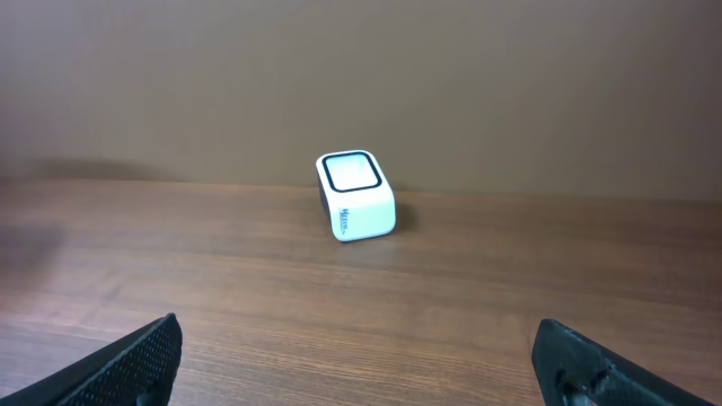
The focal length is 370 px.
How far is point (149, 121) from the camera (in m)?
0.679
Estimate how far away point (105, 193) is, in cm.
69.5
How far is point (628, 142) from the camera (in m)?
0.525
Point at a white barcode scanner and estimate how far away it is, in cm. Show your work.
Location: (357, 193)
Edge pixels: (322, 200), (390, 188)
Size in the image = √((390 − 322)² + (200 − 188)²) = 69 px
Real size ≈ 9.3 cm
Distance = focal length × real size ÷ size in the image = 370 × 9.3 ÷ 69 = 49.9 cm
